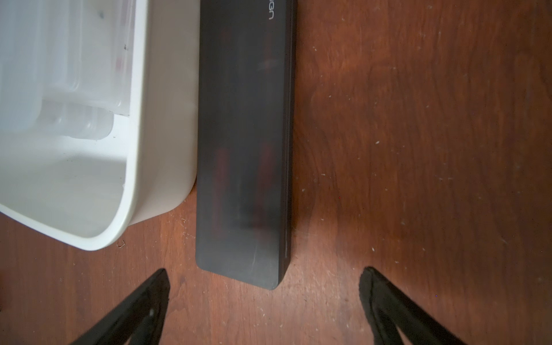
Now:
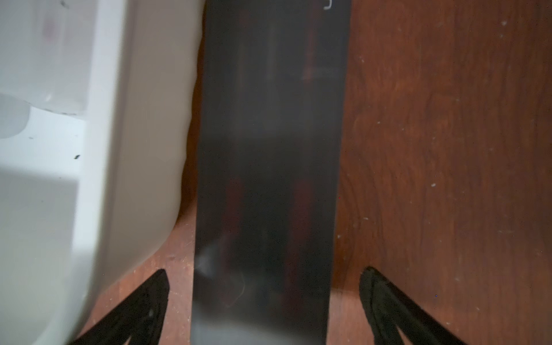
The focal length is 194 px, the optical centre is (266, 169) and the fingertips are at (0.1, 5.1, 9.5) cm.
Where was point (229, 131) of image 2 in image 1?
[217, 114]
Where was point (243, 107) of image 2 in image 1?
[224, 96]
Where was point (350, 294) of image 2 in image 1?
[314, 236]
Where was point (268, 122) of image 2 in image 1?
[241, 104]
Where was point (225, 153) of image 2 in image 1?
[215, 131]
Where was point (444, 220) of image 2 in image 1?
[388, 172]
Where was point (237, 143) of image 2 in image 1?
[221, 122]
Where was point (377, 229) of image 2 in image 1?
[333, 183]
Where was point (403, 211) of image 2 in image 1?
[353, 166]
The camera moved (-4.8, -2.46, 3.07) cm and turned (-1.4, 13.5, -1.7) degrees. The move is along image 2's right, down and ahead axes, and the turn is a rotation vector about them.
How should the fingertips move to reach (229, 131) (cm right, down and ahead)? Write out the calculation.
In image 1: (217, 114)
Lens distortion: small
With the camera's turn undone = (217, 114) rotated by (1.4, -13.5, 1.7) degrees = (166, 101)
Disparity in x = 166 - 229 = -63 px
Pixels from centre = 166 - 266 = -100 px
Depth = (focal length * move right - pixels from centre * move ahead) / disparity = (194 * (-4.8) - (-100) * 3.07) / (-63) = (-931.2 - (-307)) / (-63) = -624.2 / (-63) = 9.9 cm
Right of the camera = (x - centre x) * depth / focal length = (229 - 266) * 9.9 / 194 = -1.9 cm
Down from the camera = (y - centre y) * depth / focal length = (131 - 169) * 9.9 / 194 = -1.9 cm
Offset = (right, down, depth) - fingertips = (-1.9, -1.9, 9.9) - (0.1, 5.1, 9.5) = (-2.0, -7.0, 0.4) cm
Between the fingers? no
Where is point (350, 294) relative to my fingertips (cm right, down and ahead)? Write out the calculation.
In image 1: (314, 236)
Lens distortion: small
With the camera's turn undone = (314, 236) rotated by (1.4, -13.5, 1.7) degrees = (265, 230)
Disparity in x = 265 - 350 = -85 px
Pixels from centre = 265 - 266 = -1 px
Depth = (focal length * move right - pixels from centre * move ahead) / disparity = (194 * (-4.8) - (-1) * 3.07) / (-85) = (-931.2 - (-3.07)) / (-85) = -928.13 / (-85) = 10.9 cm
Right of the camera: about 4.8 cm
Down from the camera: about 6.6 cm
Offset = (right, down, depth) - fingertips = (4.8, 6.6, 10.9) - (0.1, 5.1, 9.5) = (4.7, 1.5, 1.4) cm
Between the fingers? no
